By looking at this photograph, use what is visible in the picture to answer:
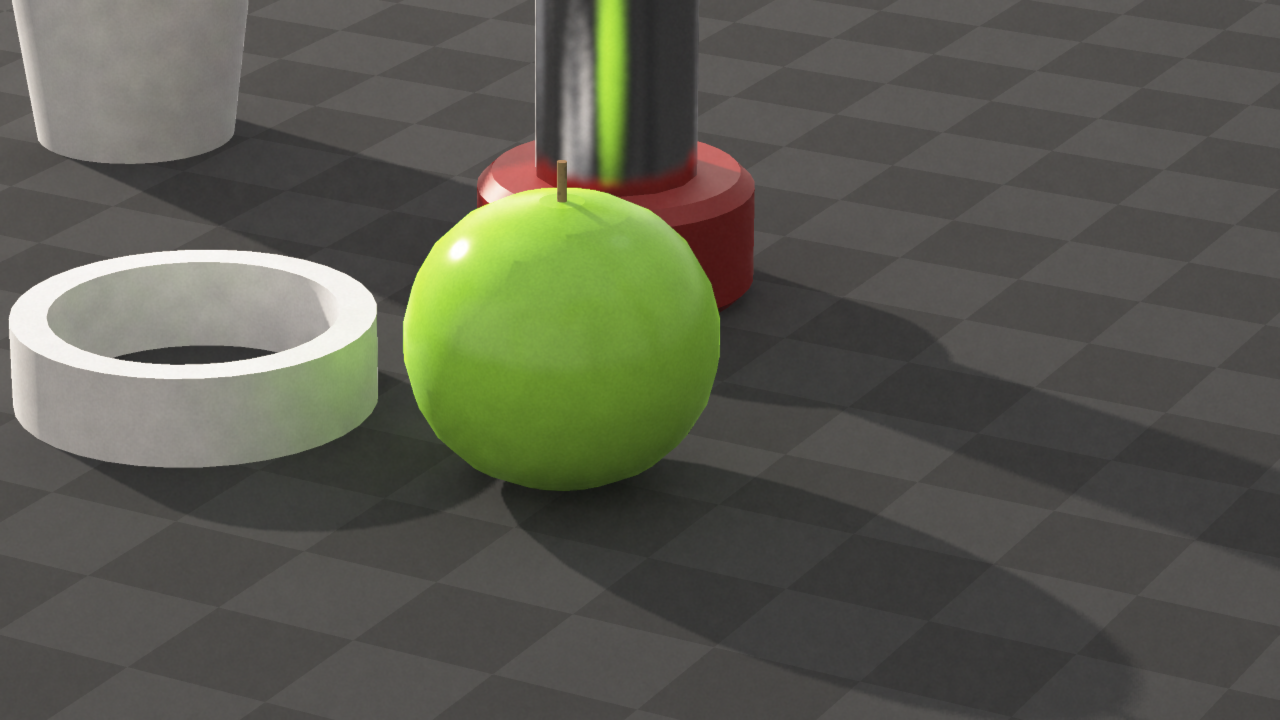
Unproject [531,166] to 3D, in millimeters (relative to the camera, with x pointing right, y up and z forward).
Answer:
(-30, 54, 1172)

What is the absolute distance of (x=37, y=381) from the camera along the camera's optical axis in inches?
42.11

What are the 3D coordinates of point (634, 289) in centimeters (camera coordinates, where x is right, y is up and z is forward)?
(-0.1, 1.7, 101.1)

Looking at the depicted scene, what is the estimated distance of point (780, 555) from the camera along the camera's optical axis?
1011 mm

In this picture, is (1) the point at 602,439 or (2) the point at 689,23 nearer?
(1) the point at 602,439

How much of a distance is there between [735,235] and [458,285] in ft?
0.513

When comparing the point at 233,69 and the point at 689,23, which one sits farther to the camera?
the point at 233,69

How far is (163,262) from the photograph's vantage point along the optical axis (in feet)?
3.705

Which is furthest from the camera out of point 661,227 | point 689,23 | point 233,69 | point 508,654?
point 233,69

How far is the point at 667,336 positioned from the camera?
39.96 inches

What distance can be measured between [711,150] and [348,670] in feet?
0.928

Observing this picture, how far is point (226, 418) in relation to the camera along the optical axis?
1.056 m

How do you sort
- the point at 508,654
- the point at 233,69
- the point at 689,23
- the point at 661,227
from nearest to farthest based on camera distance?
the point at 508,654 < the point at 661,227 < the point at 689,23 < the point at 233,69

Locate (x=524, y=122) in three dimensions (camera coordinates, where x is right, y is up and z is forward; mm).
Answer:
(-36, 75, 1321)

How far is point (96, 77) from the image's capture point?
1268 millimetres

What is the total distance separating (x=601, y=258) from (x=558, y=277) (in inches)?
0.47

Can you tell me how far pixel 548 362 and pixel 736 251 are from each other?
163 millimetres

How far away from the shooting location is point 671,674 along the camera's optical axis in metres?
0.949

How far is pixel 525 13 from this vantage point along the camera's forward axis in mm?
1433

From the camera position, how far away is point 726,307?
1.165 m

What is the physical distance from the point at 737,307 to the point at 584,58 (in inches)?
3.36

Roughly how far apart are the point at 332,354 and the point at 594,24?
0.128 metres
